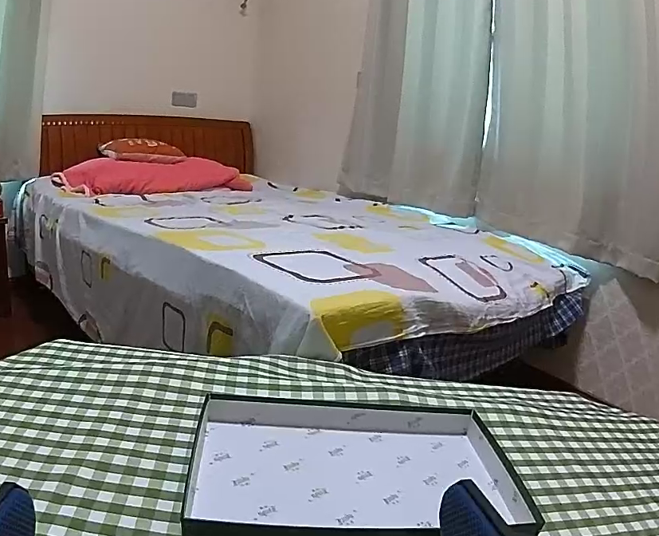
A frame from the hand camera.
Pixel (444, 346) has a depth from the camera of 107 cm.
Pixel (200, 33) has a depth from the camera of 276 cm.
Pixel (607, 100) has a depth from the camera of 157 cm.
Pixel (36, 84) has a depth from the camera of 200 cm.
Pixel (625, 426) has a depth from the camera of 67 cm.
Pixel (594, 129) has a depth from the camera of 162 cm.
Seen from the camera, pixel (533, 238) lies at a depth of 187 cm.
